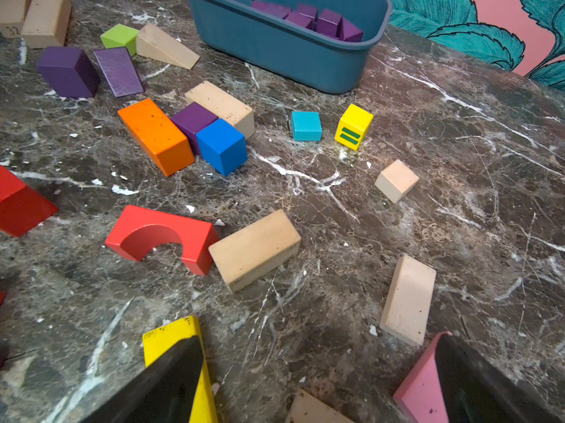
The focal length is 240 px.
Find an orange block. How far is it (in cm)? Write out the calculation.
Pixel: (156, 132)
Edge pixels: (142, 148), (172, 122)
Size in pixels = sqrt((172 - 142)**2 + (148 - 122)**2) = 40 px
Physical size ~ 3.2 cm
Depth = focal length * physical size / size in pixels = 240 * 3.2 / 40 = 19.2 cm
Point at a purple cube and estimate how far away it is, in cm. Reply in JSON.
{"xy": [67, 69], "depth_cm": 22.4}
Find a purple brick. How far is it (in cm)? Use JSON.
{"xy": [115, 62], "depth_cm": 24.7}
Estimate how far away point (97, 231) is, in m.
0.19
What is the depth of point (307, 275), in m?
0.20
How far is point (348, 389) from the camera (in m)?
0.17
